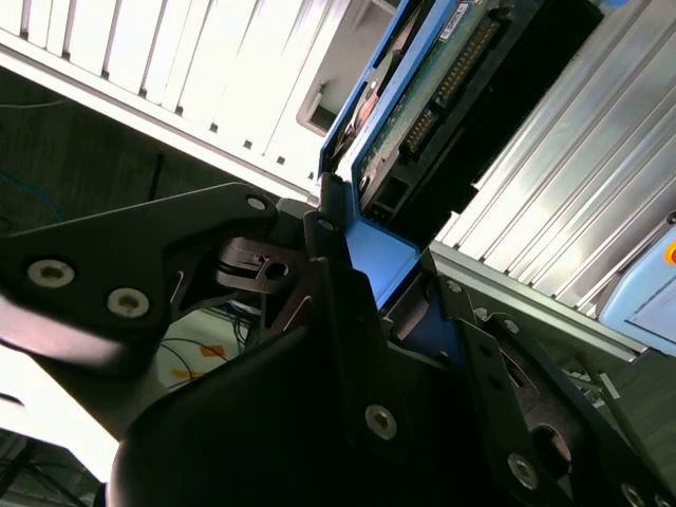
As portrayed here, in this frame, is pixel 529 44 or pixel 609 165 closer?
pixel 529 44

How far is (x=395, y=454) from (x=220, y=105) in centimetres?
44.3

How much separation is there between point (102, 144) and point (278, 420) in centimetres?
148.0

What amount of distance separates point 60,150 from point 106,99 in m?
1.096

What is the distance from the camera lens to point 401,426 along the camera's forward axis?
6.9 centimetres

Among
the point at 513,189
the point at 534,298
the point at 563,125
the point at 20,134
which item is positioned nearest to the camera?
the point at 563,125

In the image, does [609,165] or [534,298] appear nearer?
[609,165]

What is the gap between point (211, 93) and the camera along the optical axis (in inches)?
17.19

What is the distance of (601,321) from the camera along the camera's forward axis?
1.734 ft

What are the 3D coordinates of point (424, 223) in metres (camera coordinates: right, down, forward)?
(0.028, -0.009, 0.134)

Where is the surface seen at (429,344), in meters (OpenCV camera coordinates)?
(0.025, 0.025, 0.112)

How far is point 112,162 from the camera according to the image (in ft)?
4.370

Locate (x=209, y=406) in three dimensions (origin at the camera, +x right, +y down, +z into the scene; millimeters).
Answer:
(-19, 24, 63)

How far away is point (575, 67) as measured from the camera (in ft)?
1.351

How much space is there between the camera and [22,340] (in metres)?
0.065

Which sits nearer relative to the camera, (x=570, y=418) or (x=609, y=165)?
(x=570, y=418)

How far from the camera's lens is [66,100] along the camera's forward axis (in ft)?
4.064

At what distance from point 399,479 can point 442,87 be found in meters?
0.100

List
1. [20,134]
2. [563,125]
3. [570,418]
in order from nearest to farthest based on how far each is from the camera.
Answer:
1. [570,418]
2. [563,125]
3. [20,134]

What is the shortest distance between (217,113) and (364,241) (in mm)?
373

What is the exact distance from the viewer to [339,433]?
0.068 metres

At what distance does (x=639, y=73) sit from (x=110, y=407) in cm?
52.5

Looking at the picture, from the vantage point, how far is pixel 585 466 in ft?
0.299
